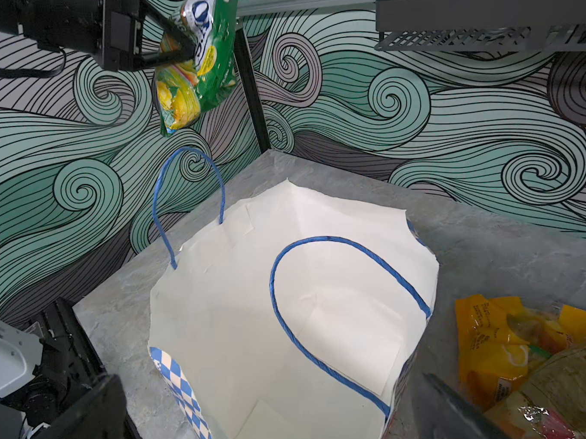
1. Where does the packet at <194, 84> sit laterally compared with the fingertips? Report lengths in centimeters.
7.9 to the left
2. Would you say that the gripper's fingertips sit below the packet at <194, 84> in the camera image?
yes
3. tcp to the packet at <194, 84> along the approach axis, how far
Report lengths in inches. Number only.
11.9
